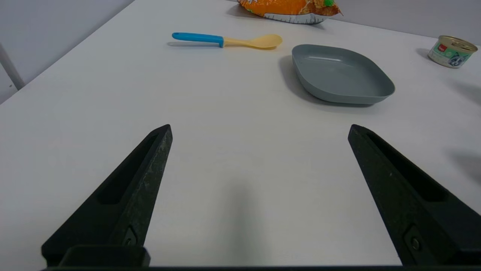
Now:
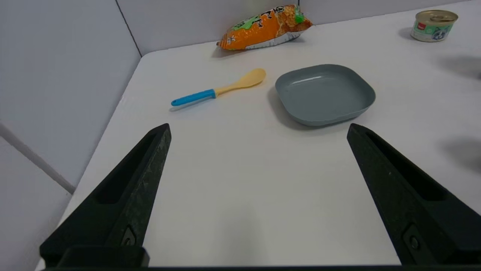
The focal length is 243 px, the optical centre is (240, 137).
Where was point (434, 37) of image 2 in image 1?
[451, 62]
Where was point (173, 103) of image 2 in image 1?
[174, 35]
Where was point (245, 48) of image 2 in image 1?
[264, 15]
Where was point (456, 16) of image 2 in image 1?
[476, 48]
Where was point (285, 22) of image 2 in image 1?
[312, 1]
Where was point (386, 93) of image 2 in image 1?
[401, 95]
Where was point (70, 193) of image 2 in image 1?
[17, 88]
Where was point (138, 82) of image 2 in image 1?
[138, 10]
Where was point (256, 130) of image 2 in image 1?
[262, 88]
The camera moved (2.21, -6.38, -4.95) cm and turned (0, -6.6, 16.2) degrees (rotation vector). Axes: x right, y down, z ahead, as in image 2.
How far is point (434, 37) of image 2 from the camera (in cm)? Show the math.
Same point in image 1: (451, 62)
Lens distortion: small
Without the rotation = (451, 62) rotated by (0, 6.6, -16.2) degrees = (471, -13)
Shift in y = -13 - 37 = -50 px
Pixels from centre = -13 - 137 = -150 px
Depth = (focal length * move down - pixels from centre * move ahead) / shift = (243 * (-6.38) - (-150) * (-4.95)) / (-50) = (-1550.34 - 742.5) / (-50) = -2292.84 / (-50) = 45.9 cm
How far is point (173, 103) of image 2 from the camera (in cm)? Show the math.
Same point in image 1: (174, 35)
Lens distortion: small
Without the rotation = (174, 35) rotated by (0, 6.6, -16.2) degrees = (178, 56)
Shift in y = 56 - 103 = -47 px
Pixels from centre = 56 - 137 = -81 px
Depth = (focal length * move down - pixels from centre * move ahead) / shift = (243 * (-6.38) - (-81) * (-4.95)) / (-47) = (-1550.34 - 400.95) / (-47) = -1951.29 / (-47) = 41.5 cm
